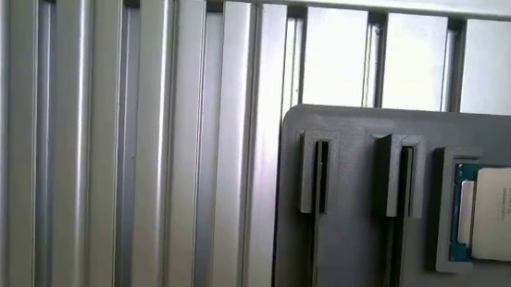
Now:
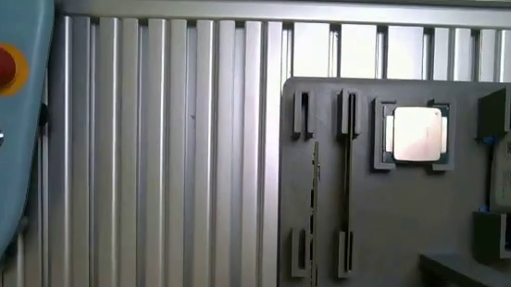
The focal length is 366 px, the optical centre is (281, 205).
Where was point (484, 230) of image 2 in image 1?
out of view
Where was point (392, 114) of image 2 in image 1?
[472, 179]
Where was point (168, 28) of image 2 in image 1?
[92, 5]
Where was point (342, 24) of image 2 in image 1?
[391, 13]
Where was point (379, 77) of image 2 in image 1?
[446, 104]
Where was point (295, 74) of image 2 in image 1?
[306, 98]
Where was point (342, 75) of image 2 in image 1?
[387, 102]
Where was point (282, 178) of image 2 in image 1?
[277, 272]
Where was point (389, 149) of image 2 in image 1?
[463, 239]
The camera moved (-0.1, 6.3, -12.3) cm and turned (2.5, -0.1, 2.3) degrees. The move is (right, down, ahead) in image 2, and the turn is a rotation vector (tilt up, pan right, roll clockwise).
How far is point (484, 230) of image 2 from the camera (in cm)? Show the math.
In image 1: out of view, so can't triangulate
Depth by eye: about 28.6 cm
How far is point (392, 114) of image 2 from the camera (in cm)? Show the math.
In image 1: (472, 179)
Lens distortion: small
Without the rotation = (472, 179) rotated by (-2.5, 0.1, -2.3) degrees = (471, 187)
Disparity in x = 471 - 392 = 79 px
Pixels from centre = 471 - 281 = 190 px
Depth = (focal length * move right - pixels from centre * move ahead) / disparity = (366 * (-0.1) - 190 * (-12.3)) / 79 = (-36.6 - (-2337)) / 79 = 2300.4 / 79 = 29.1 cm
